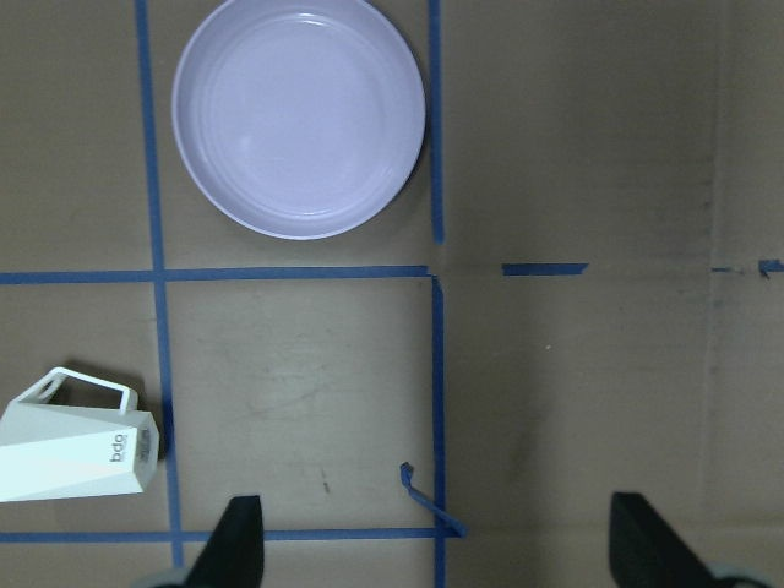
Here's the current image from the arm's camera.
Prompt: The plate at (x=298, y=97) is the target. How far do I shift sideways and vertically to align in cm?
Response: 9.3 cm to the left and 18.8 cm up

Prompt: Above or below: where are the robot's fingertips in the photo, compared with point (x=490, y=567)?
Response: above

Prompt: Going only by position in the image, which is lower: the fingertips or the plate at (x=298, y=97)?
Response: the fingertips

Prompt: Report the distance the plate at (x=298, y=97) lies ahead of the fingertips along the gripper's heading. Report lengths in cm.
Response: around 32.7 cm

